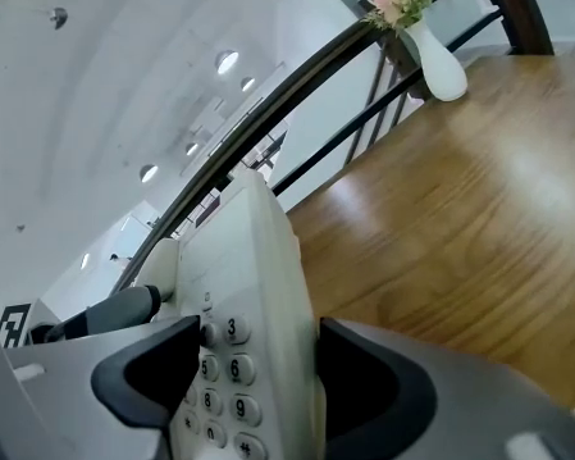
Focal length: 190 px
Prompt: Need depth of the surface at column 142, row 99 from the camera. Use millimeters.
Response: 3093 millimeters

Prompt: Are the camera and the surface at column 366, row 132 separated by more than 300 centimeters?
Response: no

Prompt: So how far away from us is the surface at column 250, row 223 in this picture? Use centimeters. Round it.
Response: 10 centimeters

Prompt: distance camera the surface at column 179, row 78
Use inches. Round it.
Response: 130 inches

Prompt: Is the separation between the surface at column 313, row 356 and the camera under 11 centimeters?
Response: yes

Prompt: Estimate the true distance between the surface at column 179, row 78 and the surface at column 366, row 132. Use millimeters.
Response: 4253 millimeters

